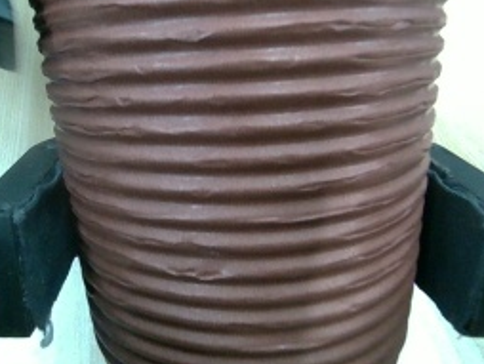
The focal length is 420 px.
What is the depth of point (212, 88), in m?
0.052
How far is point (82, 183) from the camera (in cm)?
6.7
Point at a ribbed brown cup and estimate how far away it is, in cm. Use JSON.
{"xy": [242, 138], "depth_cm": 5.3}
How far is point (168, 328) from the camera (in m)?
0.063
